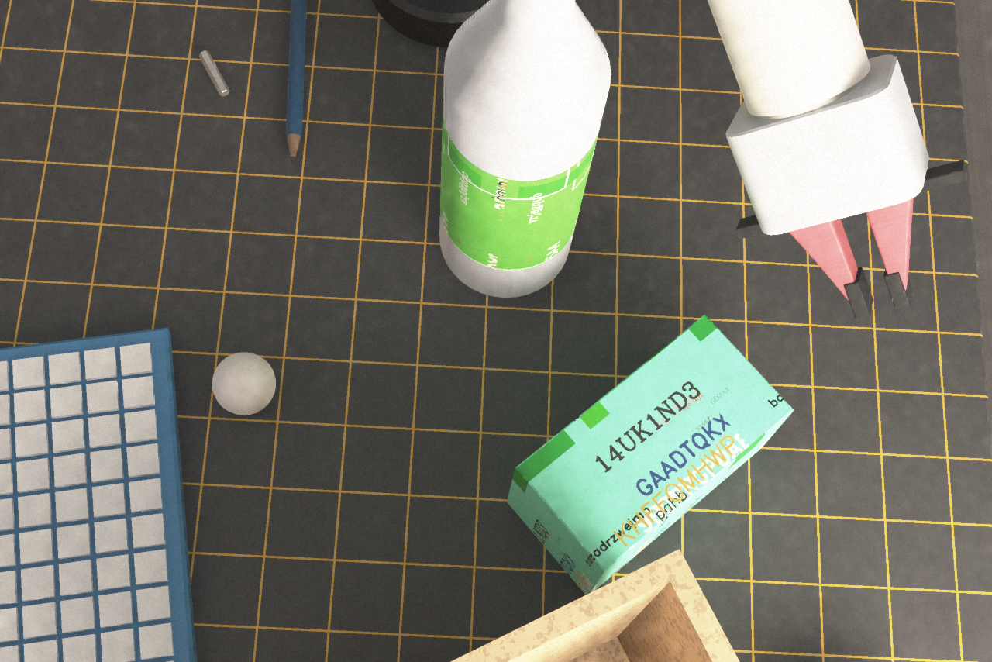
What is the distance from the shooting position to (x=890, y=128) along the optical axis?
631 millimetres

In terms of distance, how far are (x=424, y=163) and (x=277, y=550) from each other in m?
0.242

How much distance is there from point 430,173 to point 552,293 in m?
0.103

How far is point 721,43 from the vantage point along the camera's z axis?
2.821ft

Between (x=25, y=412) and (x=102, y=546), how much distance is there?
0.282 feet

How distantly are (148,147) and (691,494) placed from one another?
1.238 feet

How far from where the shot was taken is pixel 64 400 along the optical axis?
29.30 inches

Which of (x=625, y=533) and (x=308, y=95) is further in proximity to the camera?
(x=308, y=95)

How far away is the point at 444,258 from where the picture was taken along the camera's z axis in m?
0.801

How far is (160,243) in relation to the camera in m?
0.796

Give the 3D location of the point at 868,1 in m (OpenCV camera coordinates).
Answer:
(0.234, -0.206, 0.876)

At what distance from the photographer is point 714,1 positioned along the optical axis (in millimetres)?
637

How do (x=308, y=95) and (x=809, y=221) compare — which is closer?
(x=809, y=221)

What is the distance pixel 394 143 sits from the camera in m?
0.825

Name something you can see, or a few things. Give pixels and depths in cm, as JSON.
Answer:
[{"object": "box", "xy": [645, 453], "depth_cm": 69.0}]

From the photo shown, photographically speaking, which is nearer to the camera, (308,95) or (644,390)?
(644,390)

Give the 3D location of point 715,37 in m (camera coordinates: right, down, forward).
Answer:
(0.136, -0.181, 0.861)

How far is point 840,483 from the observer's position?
76.7cm
